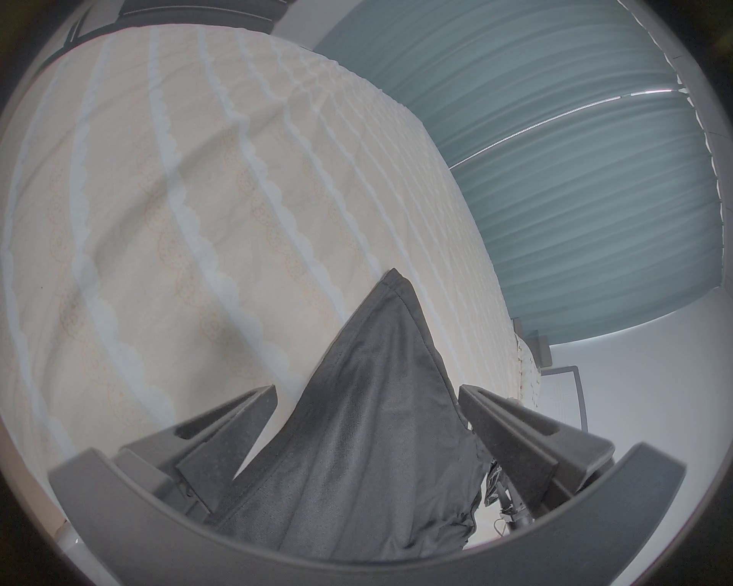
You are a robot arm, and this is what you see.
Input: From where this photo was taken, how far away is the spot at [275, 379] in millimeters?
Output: I'd say 126mm.
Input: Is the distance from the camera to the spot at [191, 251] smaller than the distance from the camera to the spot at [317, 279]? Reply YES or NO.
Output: YES.
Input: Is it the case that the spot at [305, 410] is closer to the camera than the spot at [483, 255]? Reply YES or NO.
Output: YES.
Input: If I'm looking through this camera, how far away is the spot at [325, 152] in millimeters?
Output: I'd estimate 225mm.
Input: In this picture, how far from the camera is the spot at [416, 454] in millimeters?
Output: Somewhere near 201mm.
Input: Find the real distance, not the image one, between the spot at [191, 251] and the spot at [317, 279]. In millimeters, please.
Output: Just about 103mm.
